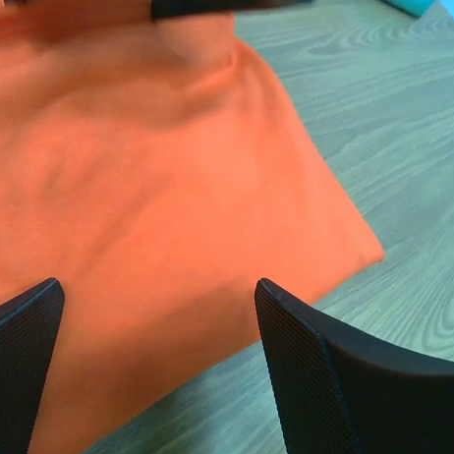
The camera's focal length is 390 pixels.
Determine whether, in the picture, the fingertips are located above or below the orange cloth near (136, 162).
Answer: Below
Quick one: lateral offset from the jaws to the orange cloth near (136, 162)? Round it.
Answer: Left 1 cm
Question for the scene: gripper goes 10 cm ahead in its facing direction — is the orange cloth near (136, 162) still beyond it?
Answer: No
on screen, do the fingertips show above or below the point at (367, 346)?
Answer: Above
